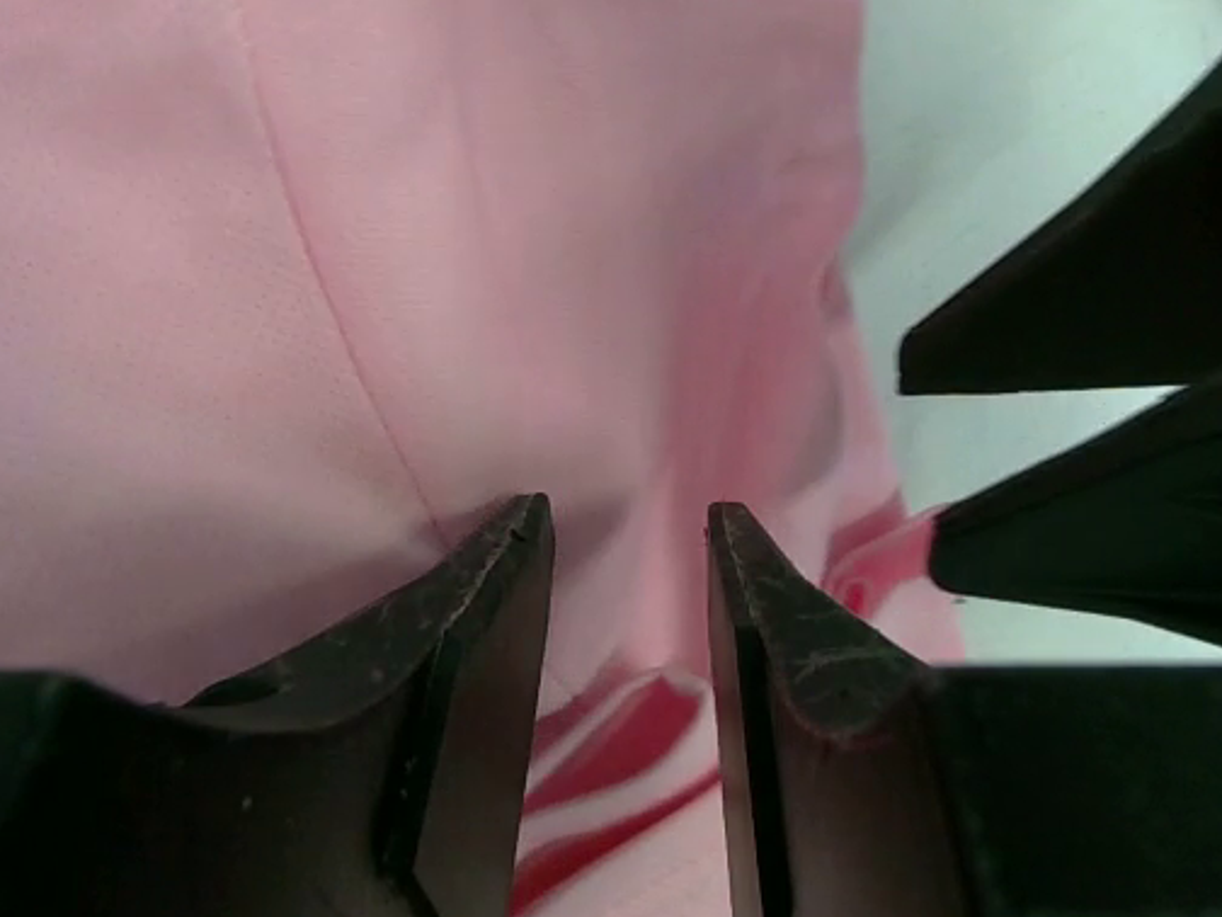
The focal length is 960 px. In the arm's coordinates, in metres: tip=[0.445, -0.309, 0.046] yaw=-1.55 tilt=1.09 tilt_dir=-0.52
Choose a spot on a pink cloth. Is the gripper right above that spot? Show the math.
Pink cloth: at (379, 175)
Spot straight below the gripper: (580, 514)
Gap right in the image ≈ -0.036 m
Gap up in the image ≈ 0.050 m
Image right, in the arm's axes = (cos(yaw), sin(yaw)) = (cos(-1.55), sin(-1.55)) = (0.021, -1.000)
Image up, in the arm's axes = (-sin(yaw), cos(yaw)) = (1.000, 0.021)
Move = gap right × image right + gap up × image up = -0.036 × (0.021, -1.000) + 0.050 × (1.000, 0.021) = (0.049, 0.037) m
Goal = tip + move = (0.445, -0.309) + (0.049, 0.037) = (0.494, -0.272) m
Distance to move = √(0.049² + 0.037²) = 0.061 m
Lined up (within 0.02 m)? 0.061 ≥ 0.02, so no
